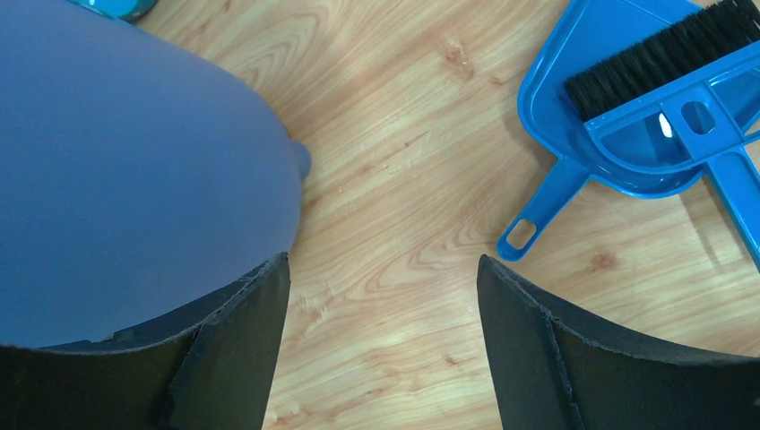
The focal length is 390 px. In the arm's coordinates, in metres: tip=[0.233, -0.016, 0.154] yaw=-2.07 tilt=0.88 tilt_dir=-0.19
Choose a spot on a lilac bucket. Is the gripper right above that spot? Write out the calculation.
Lilac bucket: pixel (134, 161)
Where the gripper would land: (454, 230)
Error right in the image ≈ -0.100 m
Error up in the image ≈ 0.039 m
Image right, in the arm's axes = (cos(yaw), sin(yaw)) = (cos(-2.07), sin(-2.07)) = (-0.479, -0.878)
Image up, in the arm's axes = (-sin(yaw), cos(yaw)) = (0.878, -0.479)
Move = error right × image right + error up × image up = -0.100 × (-0.479, -0.878) + 0.039 × (0.878, -0.479) = (0.082, 0.069) m
New position = tip + move = (0.233, -0.016) + (0.082, 0.069) = (0.315, 0.053) m
Distance to move = √(0.082² + 0.069²) = 0.107 m
Lined up (within 0.02 m)? 0.107 ≥ 0.02, so no
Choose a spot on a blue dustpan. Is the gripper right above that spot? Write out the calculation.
Blue dustpan: pixel (548, 97)
Where the gripper would land: (454, 230)
Error right in the image ≈ 0.061 m
Error up in the image ≈ 0.090 m
Image right, in the arm's axes = (cos(yaw), sin(yaw)) = (cos(-2.07), sin(-2.07)) = (-0.479, -0.878)
Image up, in the arm's axes = (-sin(yaw), cos(yaw)) = (0.878, -0.479)
Move = error right × image right + error up × image up = 0.061 × (-0.479, -0.878) + 0.090 × (0.878, -0.479) = (0.050, -0.097) m
New position = tip + move = (0.233, -0.016) + (0.050, -0.097) = (0.283, -0.113) m
Distance to move = √(0.050² + (-0.097)²) = 0.109 m
Lined up (within 0.02 m)? 0.109 ≥ 0.02, so no
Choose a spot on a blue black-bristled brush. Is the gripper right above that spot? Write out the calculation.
Blue black-bristled brush: pixel (668, 54)
Where the gripper would land: (454, 230)
Error right in the image ≈ 0.125 m
Error up in the image ≈ 0.111 m
Image right, in the arm's axes = (cos(yaw), sin(yaw)) = (cos(-2.07), sin(-2.07)) = (-0.479, -0.878)
Image up, in the arm's axes = (-sin(yaw), cos(yaw)) = (0.878, -0.479)
Move = error right × image right + error up × image up = 0.125 × (-0.479, -0.878) + 0.111 × (0.878, -0.479) = (0.038, -0.163) m
New position = tip + move = (0.233, -0.016) + (0.038, -0.163) = (0.271, -0.179) m
Distance to move = √(0.038² + (-0.163)²) = 0.167 m
Lined up (within 0.02 m)? 0.167 ≥ 0.02, so no
